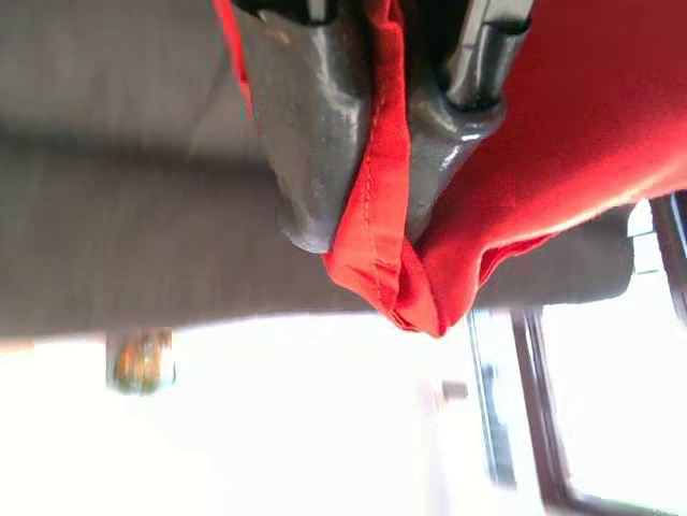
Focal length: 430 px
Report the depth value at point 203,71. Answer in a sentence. Point 203,71 is at a depth of 50.6 centimetres.
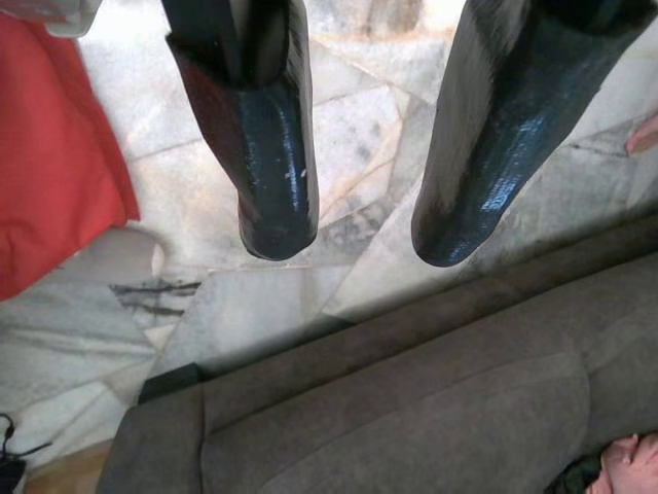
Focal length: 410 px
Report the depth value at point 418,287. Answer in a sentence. Point 418,287 is at a depth of 103.6 centimetres.
